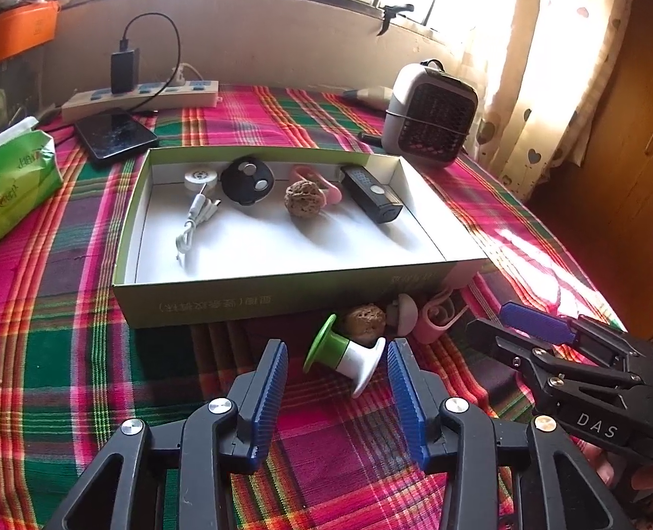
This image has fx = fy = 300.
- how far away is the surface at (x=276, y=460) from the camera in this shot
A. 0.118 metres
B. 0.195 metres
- A
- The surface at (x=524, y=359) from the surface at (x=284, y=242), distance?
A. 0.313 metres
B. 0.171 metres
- B
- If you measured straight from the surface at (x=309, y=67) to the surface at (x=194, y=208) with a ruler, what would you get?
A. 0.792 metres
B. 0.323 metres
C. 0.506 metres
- C
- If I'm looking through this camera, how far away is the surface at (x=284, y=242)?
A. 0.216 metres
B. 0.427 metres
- A
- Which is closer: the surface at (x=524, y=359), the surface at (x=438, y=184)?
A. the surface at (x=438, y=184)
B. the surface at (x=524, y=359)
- B
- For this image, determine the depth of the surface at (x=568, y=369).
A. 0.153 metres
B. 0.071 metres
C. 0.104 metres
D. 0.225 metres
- C
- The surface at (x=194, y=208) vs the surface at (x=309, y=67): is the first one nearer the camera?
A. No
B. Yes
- B
